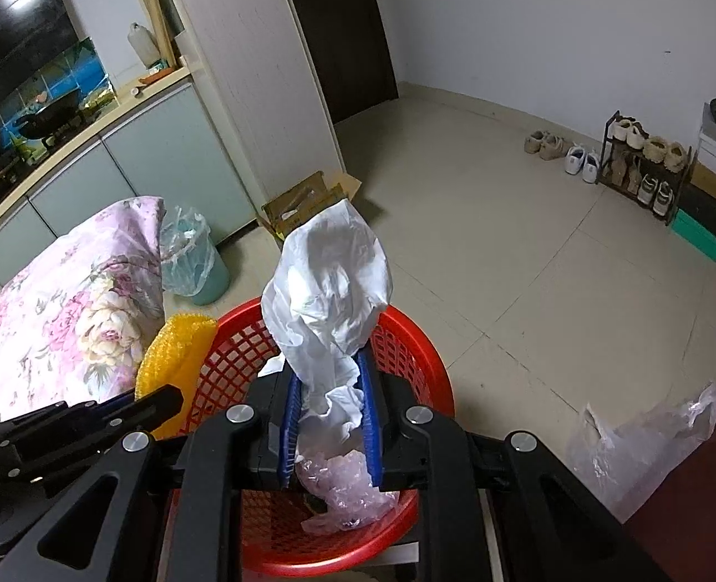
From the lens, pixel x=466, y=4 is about 1.25 m away.
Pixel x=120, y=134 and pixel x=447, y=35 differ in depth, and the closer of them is pixel x=120, y=134.
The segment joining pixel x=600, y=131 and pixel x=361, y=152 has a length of 1.27 m.
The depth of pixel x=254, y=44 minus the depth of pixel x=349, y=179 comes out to -0.36 m.
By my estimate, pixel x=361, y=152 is 1.69 m from the camera.
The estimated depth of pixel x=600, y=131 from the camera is 1.21 m.
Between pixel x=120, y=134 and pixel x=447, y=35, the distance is 1.76 m.
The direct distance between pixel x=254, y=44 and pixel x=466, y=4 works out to 1.28 m.
